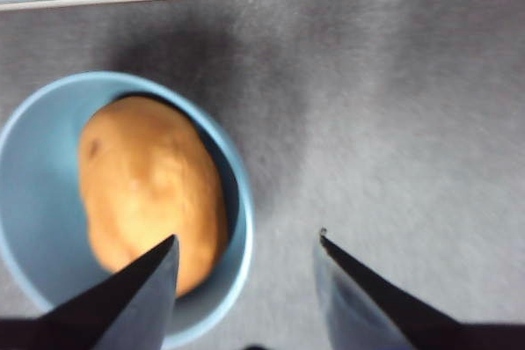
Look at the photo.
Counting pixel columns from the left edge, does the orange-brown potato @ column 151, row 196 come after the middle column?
no
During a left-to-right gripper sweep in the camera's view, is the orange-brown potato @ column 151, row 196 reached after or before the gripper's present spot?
before
